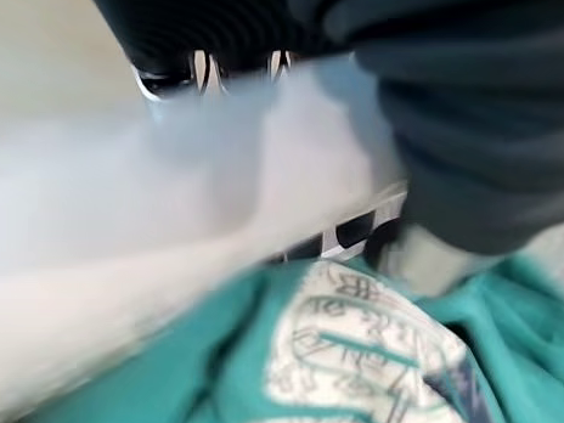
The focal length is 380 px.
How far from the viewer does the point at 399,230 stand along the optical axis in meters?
0.098

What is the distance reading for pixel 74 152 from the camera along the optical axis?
7.4cm

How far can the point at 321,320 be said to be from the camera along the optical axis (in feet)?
0.332

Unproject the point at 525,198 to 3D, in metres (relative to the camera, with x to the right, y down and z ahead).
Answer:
(0.043, -0.002, 0.068)

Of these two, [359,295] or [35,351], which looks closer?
[35,351]

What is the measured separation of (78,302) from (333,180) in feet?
0.199

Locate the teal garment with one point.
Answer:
(368, 377)

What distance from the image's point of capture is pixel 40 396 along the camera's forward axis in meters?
0.077

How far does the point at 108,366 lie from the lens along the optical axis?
82 mm

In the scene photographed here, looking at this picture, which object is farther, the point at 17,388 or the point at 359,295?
the point at 359,295

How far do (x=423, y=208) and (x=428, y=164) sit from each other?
0.013 meters

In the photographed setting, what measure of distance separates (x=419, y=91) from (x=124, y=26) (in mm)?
58

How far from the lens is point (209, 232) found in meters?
0.083

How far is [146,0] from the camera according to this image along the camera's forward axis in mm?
69

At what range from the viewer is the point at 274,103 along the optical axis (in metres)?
0.085

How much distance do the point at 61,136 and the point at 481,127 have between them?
7.9cm

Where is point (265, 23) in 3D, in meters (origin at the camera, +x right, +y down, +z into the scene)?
(-0.003, -0.036, 0.074)
